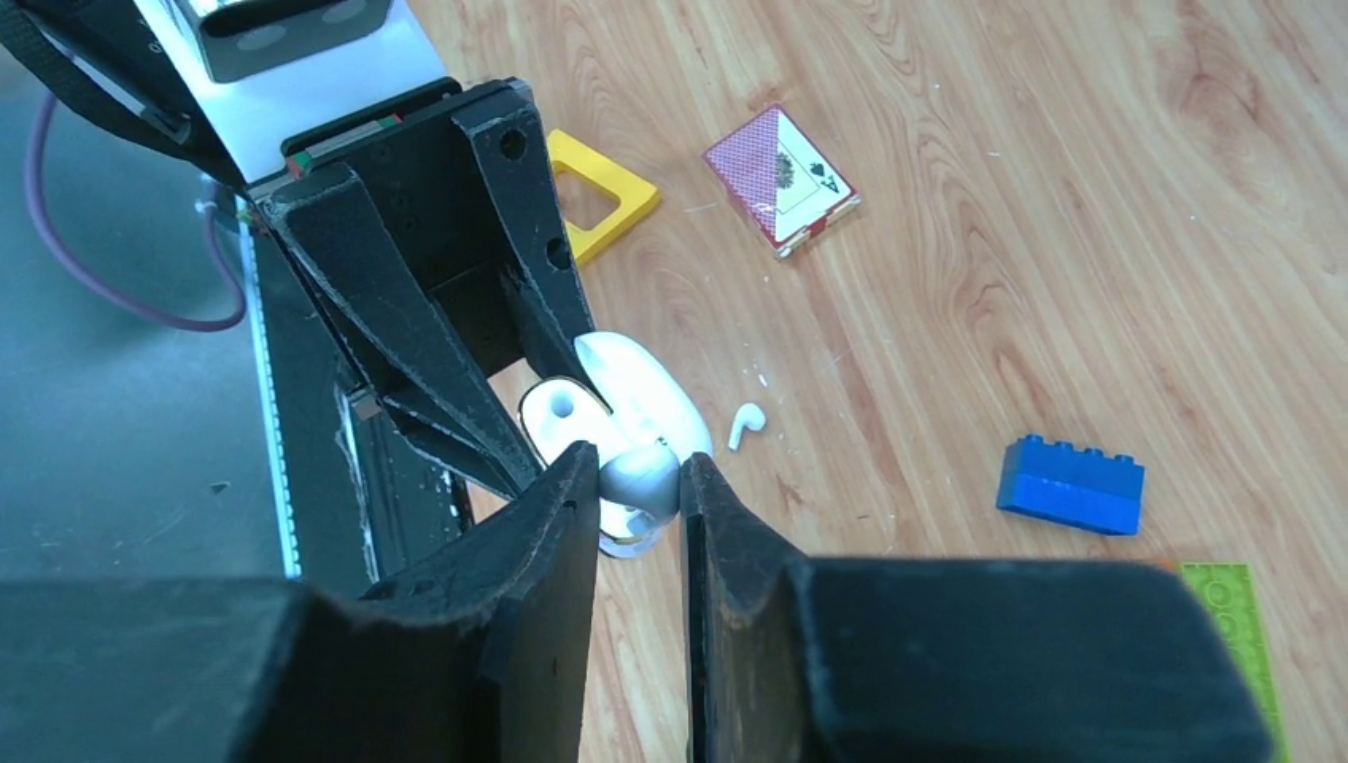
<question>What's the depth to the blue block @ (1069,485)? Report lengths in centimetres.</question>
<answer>37.4 cm.</answer>
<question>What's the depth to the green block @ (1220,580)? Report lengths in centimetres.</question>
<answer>35.3 cm.</answer>
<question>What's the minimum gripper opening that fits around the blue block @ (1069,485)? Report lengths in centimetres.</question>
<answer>4.1 cm.</answer>
